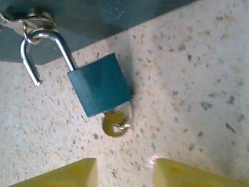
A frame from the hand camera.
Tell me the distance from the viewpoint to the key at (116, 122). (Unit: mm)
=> around 121 mm
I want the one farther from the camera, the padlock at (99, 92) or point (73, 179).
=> the padlock at (99, 92)
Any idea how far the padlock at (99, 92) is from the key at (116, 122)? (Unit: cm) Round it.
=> around 2 cm
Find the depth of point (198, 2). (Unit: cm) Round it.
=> around 9 cm
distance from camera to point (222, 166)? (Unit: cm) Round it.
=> around 9 cm
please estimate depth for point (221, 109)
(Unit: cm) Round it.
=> around 9 cm
